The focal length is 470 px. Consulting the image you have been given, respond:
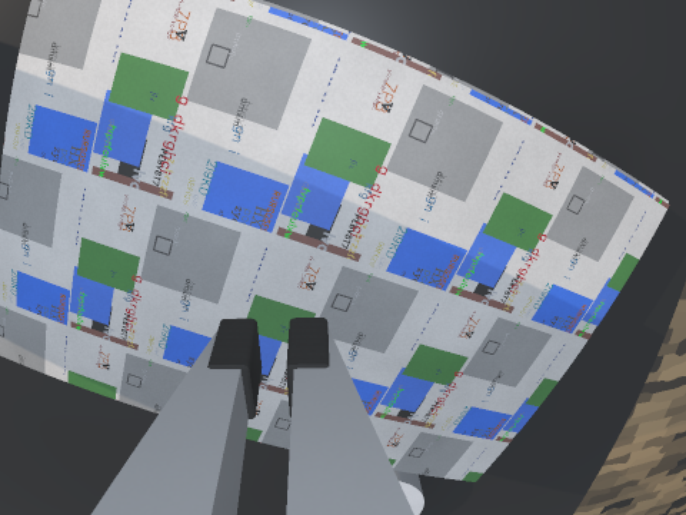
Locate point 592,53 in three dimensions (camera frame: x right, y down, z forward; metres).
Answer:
(0.088, -0.070, 0.139)

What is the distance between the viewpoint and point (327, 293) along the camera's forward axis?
14.2 centimetres

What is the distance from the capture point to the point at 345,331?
0.488 feet

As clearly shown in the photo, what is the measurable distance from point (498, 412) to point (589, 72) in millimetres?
131

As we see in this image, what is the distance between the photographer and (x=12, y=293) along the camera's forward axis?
13.3 cm

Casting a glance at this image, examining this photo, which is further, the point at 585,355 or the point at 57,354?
the point at 585,355

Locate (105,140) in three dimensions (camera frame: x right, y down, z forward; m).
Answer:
(-0.065, -0.032, 0.115)

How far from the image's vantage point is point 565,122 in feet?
0.493

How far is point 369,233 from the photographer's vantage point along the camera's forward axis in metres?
0.134

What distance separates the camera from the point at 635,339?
0.653 ft

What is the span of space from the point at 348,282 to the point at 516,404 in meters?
0.089

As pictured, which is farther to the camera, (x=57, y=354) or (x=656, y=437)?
(x=656, y=437)

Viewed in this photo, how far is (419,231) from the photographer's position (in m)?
0.135

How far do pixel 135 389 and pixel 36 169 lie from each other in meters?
0.084

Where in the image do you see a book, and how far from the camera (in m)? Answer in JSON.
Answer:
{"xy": [297, 213], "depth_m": 0.130}

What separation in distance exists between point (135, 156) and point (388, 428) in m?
0.129

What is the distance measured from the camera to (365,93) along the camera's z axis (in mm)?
117
